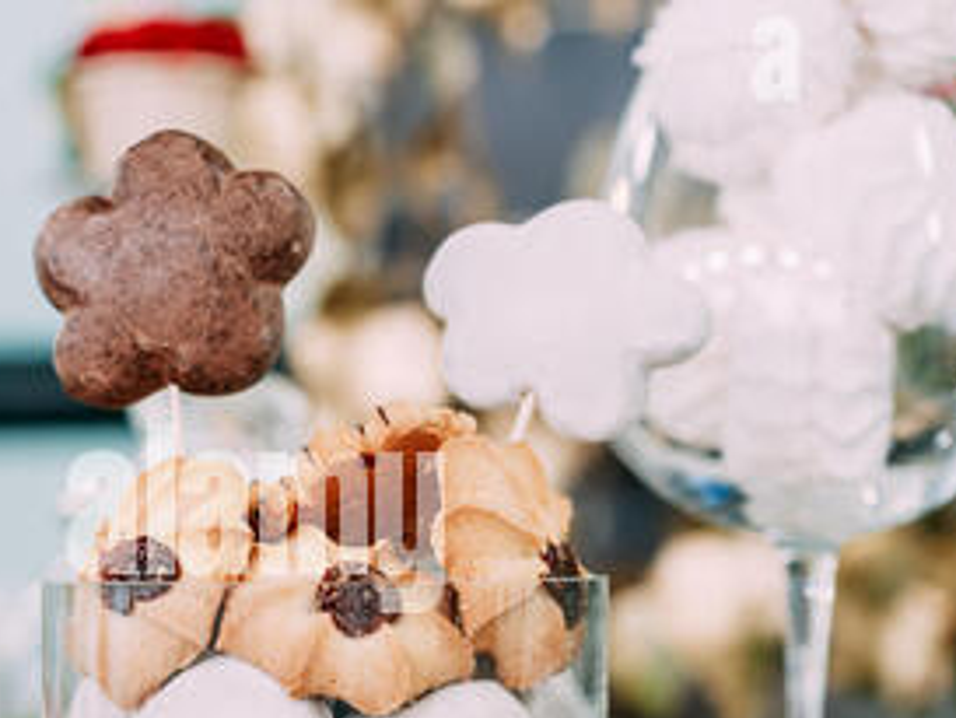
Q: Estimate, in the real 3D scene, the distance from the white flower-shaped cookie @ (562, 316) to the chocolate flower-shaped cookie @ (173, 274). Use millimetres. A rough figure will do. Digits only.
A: 85
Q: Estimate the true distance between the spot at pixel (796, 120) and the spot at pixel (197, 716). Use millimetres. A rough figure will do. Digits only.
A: 252
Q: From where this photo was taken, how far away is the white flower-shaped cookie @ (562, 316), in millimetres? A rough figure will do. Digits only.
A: 687
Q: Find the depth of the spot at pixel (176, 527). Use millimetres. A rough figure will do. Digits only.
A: 663
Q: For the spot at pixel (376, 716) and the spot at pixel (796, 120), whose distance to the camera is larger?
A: spot at pixel (796, 120)
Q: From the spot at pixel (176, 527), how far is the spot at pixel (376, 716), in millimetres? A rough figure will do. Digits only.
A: 58
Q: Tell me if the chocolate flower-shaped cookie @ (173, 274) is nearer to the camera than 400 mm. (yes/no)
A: No.
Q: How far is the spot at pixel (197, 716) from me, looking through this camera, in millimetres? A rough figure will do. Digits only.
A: 643
